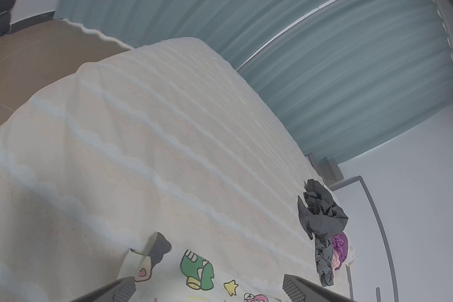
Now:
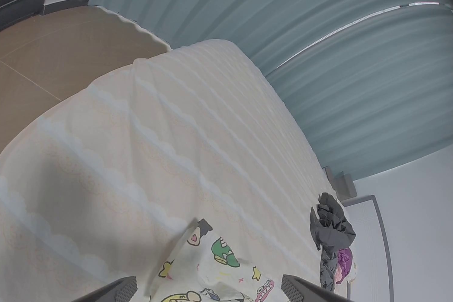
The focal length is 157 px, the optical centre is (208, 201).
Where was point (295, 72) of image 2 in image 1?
[267, 61]
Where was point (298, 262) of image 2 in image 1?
[290, 257]
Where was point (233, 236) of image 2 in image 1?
[204, 241]
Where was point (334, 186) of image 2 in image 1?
[319, 172]
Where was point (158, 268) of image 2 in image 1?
hidden
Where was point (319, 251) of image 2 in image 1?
[312, 240]
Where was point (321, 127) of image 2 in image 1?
[299, 114]
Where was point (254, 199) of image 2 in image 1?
[228, 195]
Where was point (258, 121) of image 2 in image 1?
[228, 112]
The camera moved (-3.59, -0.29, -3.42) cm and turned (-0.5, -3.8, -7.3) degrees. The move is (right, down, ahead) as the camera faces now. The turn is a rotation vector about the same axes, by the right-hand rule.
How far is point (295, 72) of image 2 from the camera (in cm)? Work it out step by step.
Same point in image 1: (267, 61)
Lens distortion: too large to triangulate
Estimated depth ≈ 87.8 cm
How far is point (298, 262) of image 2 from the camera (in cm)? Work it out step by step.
Same point in image 1: (290, 257)
Lens distortion: too large to triangulate
Estimated depth ≈ 35.6 cm
